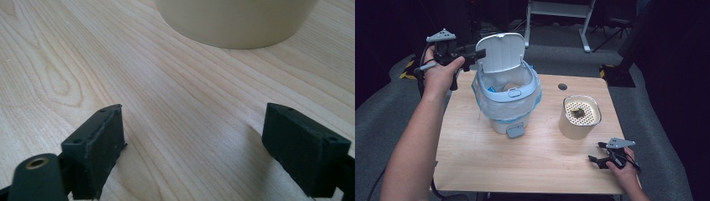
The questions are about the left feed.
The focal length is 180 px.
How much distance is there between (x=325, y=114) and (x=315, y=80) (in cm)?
2.5

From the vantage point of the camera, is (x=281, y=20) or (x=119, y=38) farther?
(x=119, y=38)

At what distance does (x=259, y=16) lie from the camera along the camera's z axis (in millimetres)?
110

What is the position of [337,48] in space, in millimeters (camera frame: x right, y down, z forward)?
(120, -39, 135)

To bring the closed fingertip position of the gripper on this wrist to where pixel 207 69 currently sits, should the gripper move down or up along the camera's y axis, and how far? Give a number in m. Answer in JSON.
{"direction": "up", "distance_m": 0.030}

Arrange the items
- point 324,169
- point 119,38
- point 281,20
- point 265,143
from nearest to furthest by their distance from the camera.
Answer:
point 324,169, point 265,143, point 281,20, point 119,38

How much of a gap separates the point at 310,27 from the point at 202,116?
0.12 m

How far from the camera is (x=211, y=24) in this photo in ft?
0.40

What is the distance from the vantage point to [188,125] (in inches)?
4.18

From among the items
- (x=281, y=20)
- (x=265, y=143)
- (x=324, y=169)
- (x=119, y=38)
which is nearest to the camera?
(x=324, y=169)

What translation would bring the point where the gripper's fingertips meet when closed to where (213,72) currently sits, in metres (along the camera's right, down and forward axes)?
(0.016, -0.028, 0.012)

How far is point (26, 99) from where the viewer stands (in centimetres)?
11.4

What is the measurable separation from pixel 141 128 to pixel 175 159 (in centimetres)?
2.6

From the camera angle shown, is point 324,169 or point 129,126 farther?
point 129,126

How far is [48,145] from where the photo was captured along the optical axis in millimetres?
101

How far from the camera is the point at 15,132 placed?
0.10m

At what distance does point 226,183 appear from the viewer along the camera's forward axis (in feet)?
0.30

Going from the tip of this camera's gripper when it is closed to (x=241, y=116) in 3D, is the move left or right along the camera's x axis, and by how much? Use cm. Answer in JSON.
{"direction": "right", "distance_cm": 3.0}

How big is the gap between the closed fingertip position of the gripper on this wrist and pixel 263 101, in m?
0.05

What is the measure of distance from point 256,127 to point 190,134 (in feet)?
0.13

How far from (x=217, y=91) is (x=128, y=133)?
0.200 feet

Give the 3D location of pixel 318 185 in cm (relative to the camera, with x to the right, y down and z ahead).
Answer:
(4.9, 2.9, 6.2)

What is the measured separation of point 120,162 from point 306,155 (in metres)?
0.08

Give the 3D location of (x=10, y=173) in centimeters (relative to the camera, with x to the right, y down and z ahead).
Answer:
(-8.5, 3.7, 9.2)

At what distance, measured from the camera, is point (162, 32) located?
5.66 inches

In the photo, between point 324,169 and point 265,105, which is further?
point 265,105

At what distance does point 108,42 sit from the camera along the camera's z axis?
13.9 centimetres
